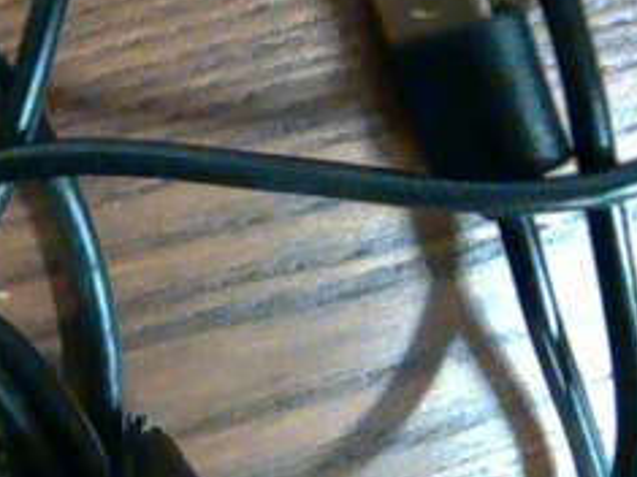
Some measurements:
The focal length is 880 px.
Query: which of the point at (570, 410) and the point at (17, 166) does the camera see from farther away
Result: point at (570, 410)
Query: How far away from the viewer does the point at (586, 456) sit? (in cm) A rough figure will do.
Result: 11
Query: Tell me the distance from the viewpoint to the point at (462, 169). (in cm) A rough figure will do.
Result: 10
